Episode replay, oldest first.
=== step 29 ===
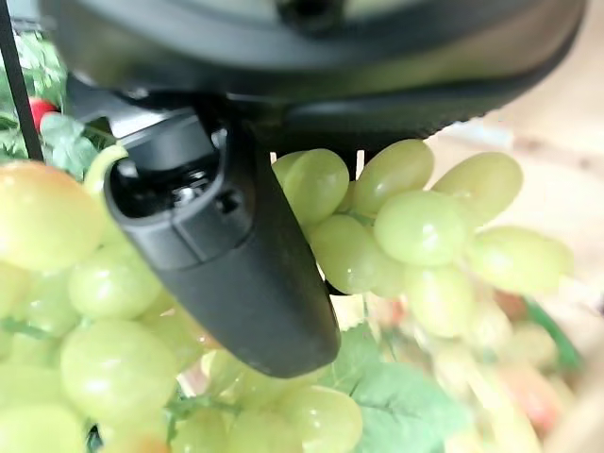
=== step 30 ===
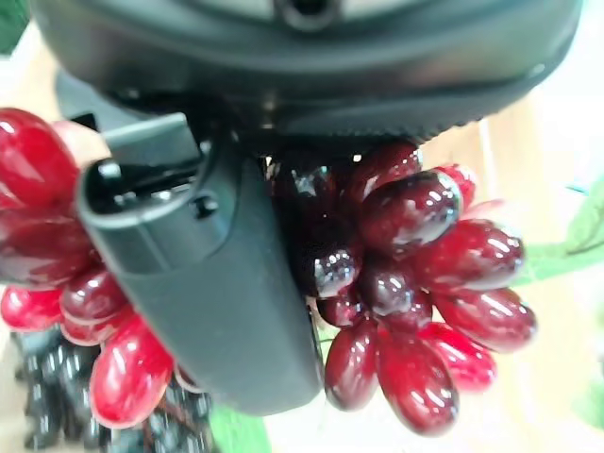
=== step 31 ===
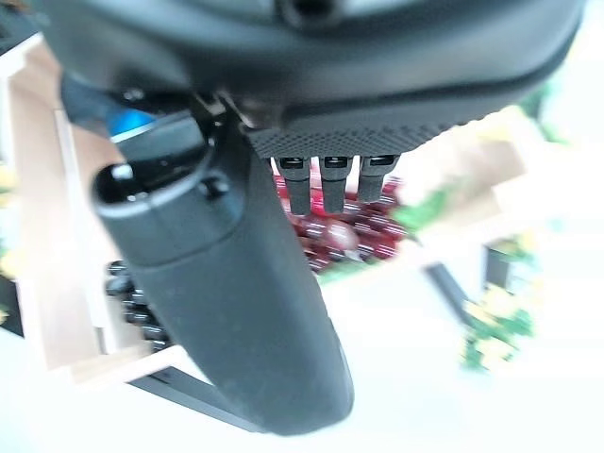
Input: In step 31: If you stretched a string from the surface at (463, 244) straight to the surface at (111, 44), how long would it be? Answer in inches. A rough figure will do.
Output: 10 in
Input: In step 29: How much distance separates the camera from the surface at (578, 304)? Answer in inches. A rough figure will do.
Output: 7 in
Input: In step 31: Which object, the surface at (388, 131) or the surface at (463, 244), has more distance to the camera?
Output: The surface at (463, 244)
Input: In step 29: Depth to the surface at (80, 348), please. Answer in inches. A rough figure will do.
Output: 3 in
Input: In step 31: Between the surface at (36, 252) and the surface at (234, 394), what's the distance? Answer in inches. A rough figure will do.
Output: 12 in
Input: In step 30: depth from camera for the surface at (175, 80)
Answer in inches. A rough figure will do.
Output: 2 in
